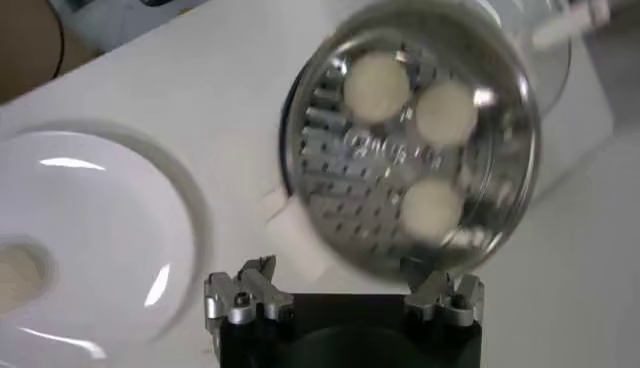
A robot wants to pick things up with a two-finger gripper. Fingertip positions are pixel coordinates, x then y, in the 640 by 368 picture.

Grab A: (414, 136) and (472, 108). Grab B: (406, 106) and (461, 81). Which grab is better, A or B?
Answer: A

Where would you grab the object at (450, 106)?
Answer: [[435, 148], [454, 80]]

